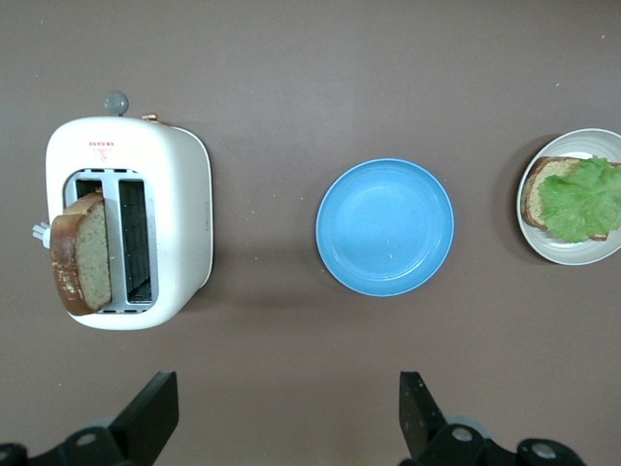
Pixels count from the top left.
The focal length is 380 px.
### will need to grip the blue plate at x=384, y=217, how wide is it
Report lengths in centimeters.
I'd estimate 19.8 centimeters.

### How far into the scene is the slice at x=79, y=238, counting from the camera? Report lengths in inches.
Roughly 12.9 inches.

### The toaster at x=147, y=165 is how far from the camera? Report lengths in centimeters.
Close to 36.9 centimeters.

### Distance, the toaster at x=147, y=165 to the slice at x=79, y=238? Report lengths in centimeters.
The distance is about 9.3 centimeters.

